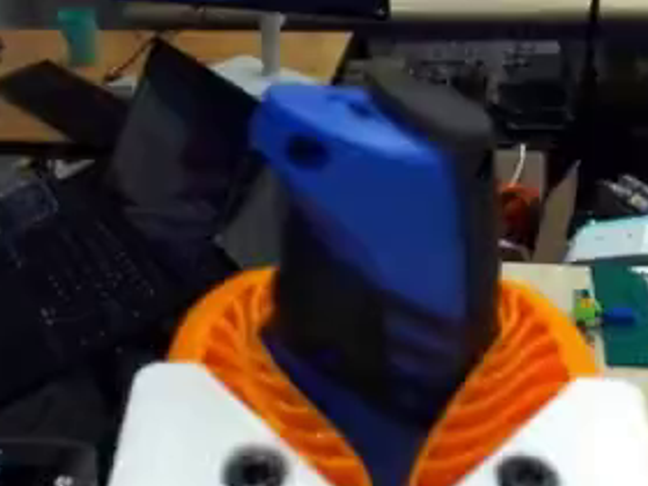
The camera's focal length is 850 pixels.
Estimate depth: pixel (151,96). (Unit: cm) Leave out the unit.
102.3
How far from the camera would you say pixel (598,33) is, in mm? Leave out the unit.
2173
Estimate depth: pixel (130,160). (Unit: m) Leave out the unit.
1.035
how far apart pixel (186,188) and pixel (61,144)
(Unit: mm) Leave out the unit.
681
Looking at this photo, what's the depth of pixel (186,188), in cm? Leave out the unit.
93.8
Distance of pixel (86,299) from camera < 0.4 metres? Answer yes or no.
No.
